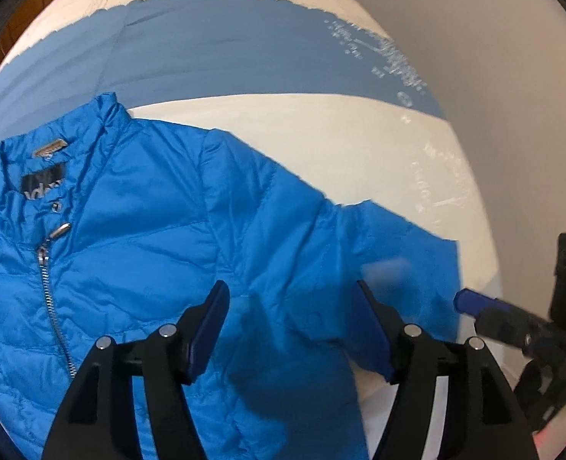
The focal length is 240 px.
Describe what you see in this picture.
A bright blue jacket with a front zipper is spread out on a rounded, pale surface with a grey-blue area, with the black gripper fingers in front of it and another dark mechanical part at the right edge.
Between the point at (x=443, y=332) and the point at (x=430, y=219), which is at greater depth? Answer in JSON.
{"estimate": "point at (x=430, y=219)"}
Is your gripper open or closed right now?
It is open.
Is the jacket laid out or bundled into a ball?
The jacket is laid out, with its collar and a sleeve spread on the surface.
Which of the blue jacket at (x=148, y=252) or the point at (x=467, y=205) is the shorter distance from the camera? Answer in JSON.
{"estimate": "blue jacket at (x=148, y=252)"}
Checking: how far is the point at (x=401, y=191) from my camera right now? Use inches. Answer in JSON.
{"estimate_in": 10}
